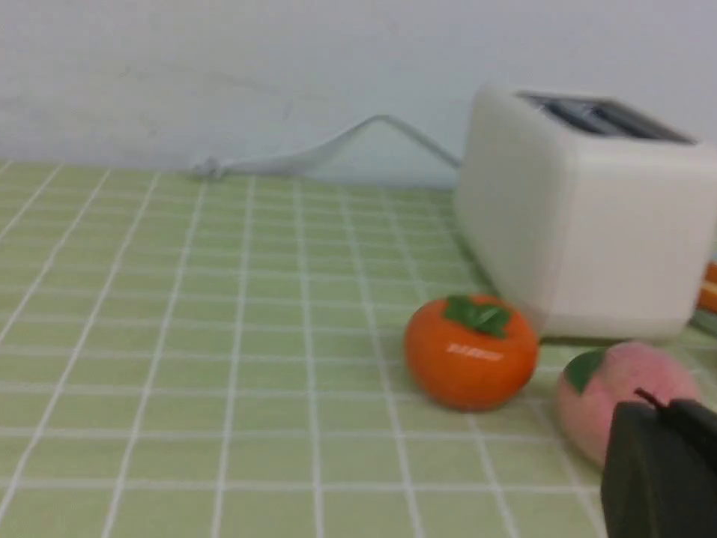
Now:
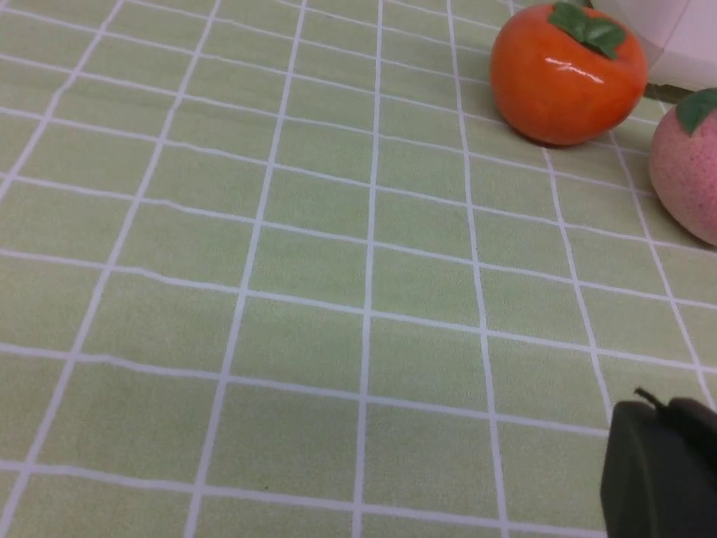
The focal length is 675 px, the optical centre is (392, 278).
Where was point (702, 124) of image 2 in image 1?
[588, 386]
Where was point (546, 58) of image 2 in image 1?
[446, 349]
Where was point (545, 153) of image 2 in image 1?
[469, 418]
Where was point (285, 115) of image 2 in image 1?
[231, 434]
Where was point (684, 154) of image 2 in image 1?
[580, 413]
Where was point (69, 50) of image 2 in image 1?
[32, 411]
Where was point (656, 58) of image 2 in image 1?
[543, 323]
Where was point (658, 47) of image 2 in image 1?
[543, 313]
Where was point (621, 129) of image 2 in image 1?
[533, 382]
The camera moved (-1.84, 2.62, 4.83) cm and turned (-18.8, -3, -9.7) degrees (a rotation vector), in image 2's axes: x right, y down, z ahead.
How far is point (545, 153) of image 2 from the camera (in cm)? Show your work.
In image 1: (469, 418)
Lens distortion: small
Corrected for the turn = (469, 418) rotated by (18.8, 3, 9.7) degrees = (498, 209)
Shift in y = 209 - 153 = 56 px
Pixels from centre = 209 - 278 = -69 px
Depth = (focal length * move down - pixels from centre * move ahead) / shift = (675 * 2.62 - (-69) * 4.83) / 56 = (1768.5 - (-333.27)) / 56 = 2101.77 / 56 = 37.5 cm
